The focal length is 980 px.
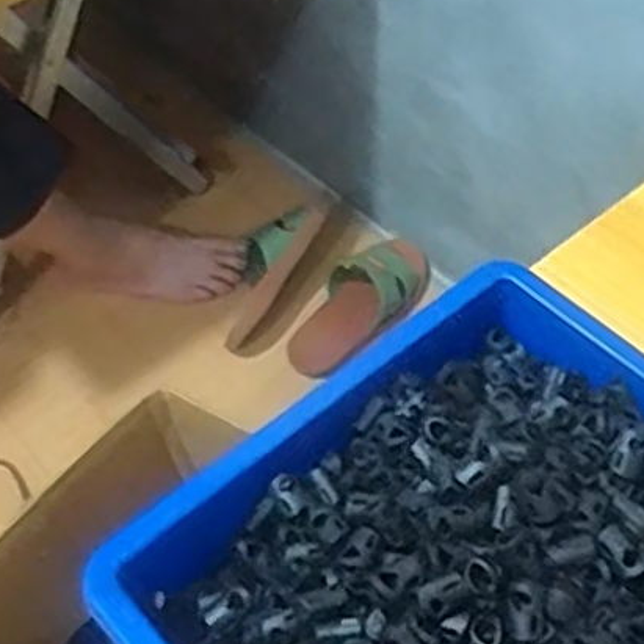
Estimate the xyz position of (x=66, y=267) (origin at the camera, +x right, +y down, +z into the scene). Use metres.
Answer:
(-0.315, -0.068, 1.224)

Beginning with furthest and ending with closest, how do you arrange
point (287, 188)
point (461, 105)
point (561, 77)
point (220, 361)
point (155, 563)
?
1. point (287, 188)
2. point (220, 361)
3. point (461, 105)
4. point (561, 77)
5. point (155, 563)

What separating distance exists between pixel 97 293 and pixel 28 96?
10.90 inches

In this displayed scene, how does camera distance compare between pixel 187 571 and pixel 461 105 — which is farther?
pixel 461 105

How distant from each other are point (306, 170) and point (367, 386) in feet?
2.92

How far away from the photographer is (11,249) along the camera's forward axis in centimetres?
115.9

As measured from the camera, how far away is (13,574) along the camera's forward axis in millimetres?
748

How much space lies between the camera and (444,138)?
1085 millimetres

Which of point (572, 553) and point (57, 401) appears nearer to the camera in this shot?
point (572, 553)

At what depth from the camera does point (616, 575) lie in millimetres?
365

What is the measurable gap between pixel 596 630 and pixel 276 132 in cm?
101.7

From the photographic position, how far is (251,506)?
16.48 inches

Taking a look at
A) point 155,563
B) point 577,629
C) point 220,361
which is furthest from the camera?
point 220,361

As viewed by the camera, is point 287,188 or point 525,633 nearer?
point 525,633

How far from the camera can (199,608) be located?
39.8 cm

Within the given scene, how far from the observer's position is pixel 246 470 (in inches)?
16.07

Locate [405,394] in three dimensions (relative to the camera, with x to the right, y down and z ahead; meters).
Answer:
(0.037, 0.032, 0.437)

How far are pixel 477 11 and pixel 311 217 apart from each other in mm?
334

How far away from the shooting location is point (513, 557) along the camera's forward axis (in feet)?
1.18

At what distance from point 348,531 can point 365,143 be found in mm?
877

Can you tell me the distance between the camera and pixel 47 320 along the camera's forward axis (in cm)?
119.2

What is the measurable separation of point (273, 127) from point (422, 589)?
3.290ft

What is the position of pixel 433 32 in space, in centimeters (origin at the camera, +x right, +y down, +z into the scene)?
(11.2, -29.0, 97.1)
